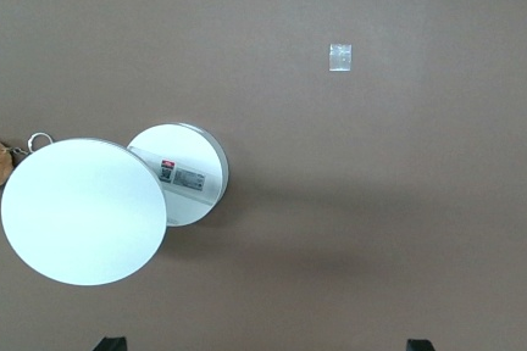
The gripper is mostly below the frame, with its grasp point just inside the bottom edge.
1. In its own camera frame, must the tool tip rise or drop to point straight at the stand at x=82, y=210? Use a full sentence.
To aim directly at the stand at x=82, y=210, the end effector must shift, in its own camera frame, up.
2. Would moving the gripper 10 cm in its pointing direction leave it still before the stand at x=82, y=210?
Yes
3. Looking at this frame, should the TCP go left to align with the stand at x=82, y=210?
Yes
